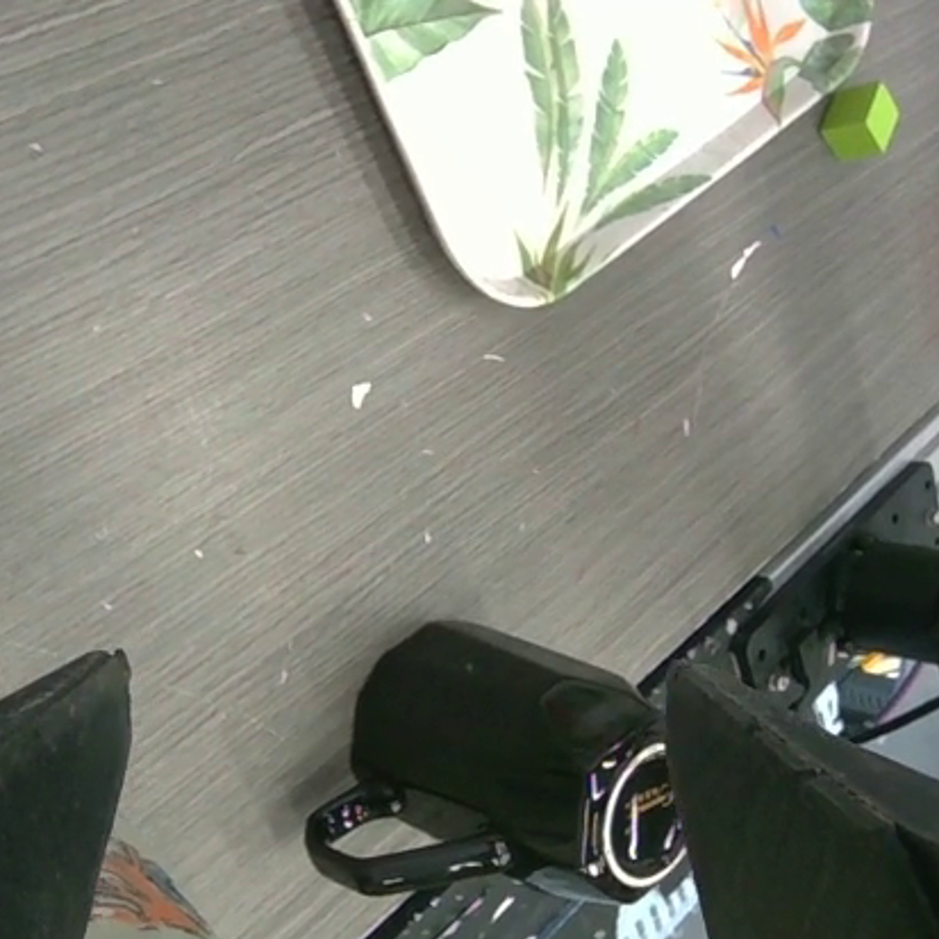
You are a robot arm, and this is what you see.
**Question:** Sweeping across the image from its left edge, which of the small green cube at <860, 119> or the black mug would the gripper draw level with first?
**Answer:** the black mug

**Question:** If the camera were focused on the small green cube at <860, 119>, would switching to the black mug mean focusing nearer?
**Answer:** yes

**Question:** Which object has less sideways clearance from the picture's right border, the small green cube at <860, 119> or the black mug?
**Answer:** the small green cube

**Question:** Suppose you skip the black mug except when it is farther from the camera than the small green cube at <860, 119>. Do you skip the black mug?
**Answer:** yes

